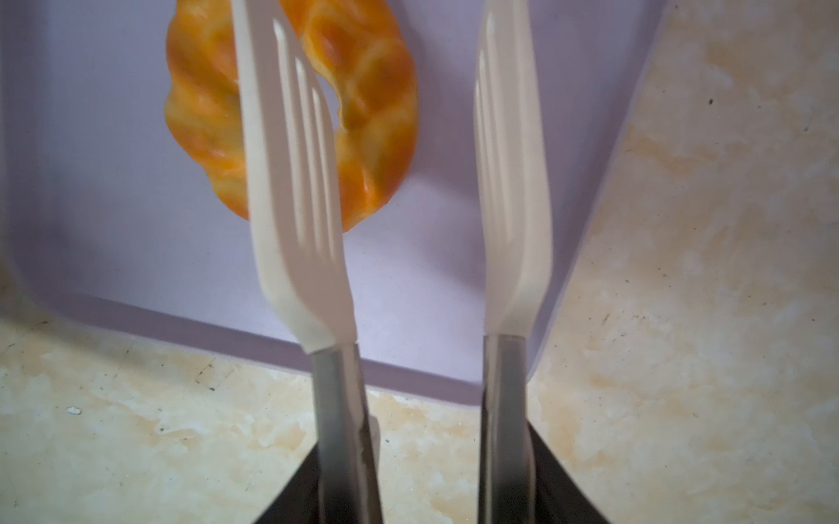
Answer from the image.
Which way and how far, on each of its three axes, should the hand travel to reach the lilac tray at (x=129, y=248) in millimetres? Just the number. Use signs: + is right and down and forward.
-149, -23, 75
